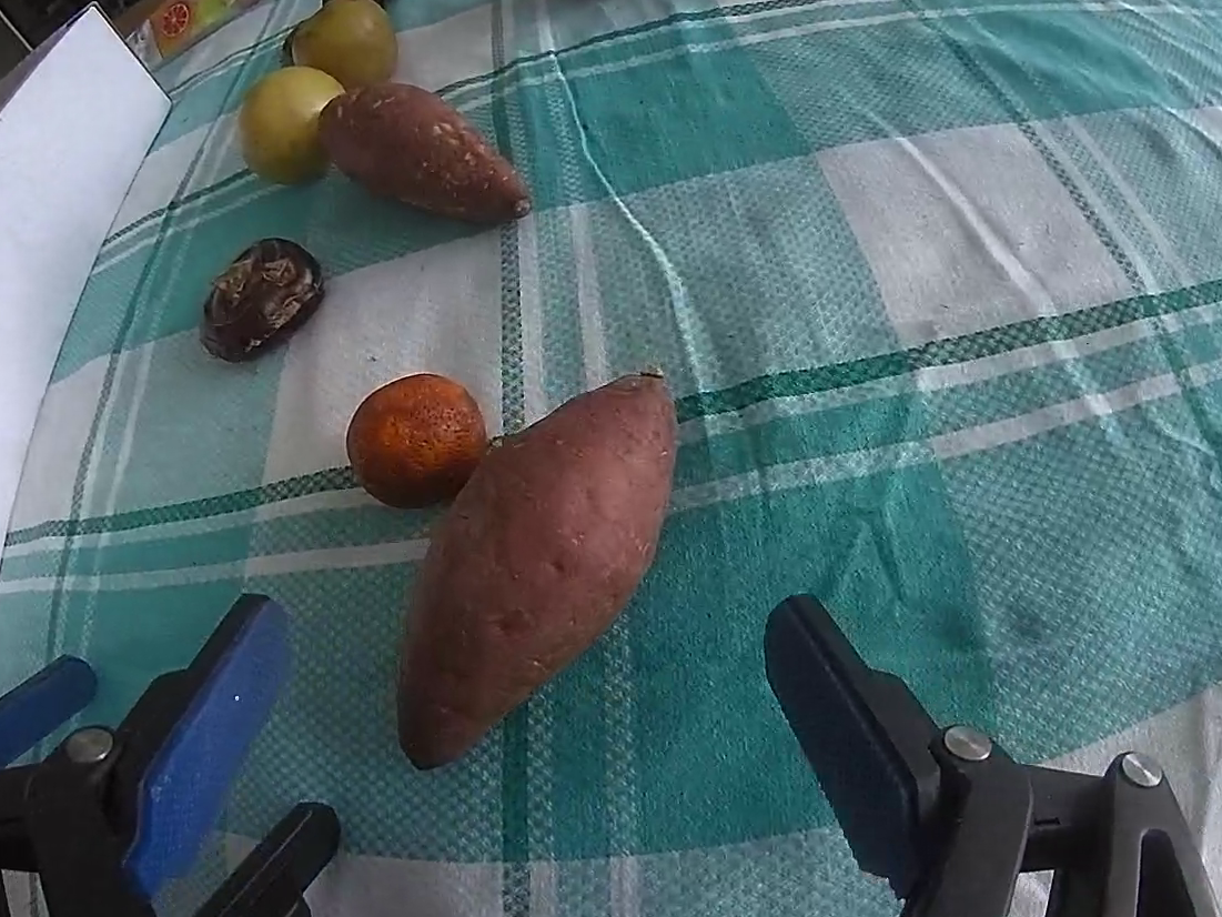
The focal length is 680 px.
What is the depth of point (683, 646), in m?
0.131
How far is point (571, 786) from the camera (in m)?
0.123
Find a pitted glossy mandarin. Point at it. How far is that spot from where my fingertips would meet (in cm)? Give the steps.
Where the fingertips would meet: at (530, 606), depth ≈ 12.9 cm
Pitted glossy mandarin: at (416, 437), depth ≈ 14.6 cm
Ahead = object depth - fingertip depth = 14.6 - 12.9 = 1.7 cm
Right of the fingertips ≈ -2.4 cm
Down from the fingertips ≈ -3.2 cm
Straight-line distance = √(ahead² + right² + down²) = √(1.7² + (-2.4)² + (-3.2)²) = 4.3 cm
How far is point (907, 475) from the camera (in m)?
0.132
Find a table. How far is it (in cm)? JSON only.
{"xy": [1013, 231], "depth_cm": 14.9}
